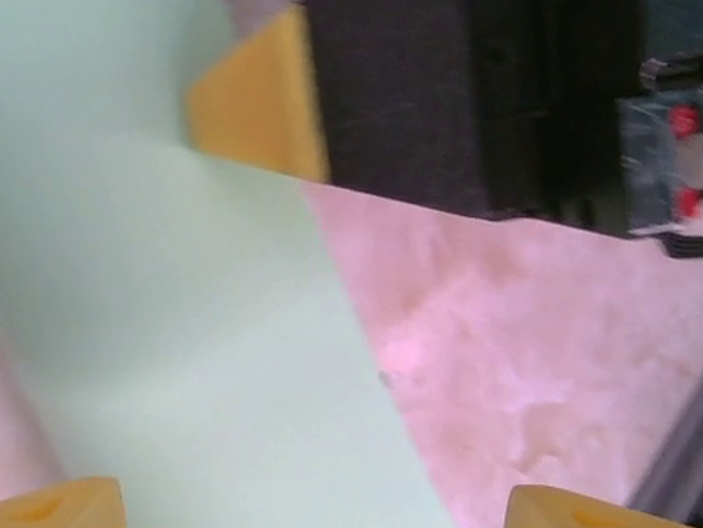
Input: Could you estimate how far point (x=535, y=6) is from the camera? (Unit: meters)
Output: 0.123 meters
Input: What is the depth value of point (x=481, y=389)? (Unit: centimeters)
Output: 29.0 centimeters
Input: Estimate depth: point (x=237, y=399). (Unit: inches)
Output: 7.5 inches
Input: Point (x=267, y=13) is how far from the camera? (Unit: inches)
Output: 9.1 inches
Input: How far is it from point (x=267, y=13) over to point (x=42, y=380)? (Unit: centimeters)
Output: 14.0 centimeters
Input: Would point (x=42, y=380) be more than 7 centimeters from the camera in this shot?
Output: yes
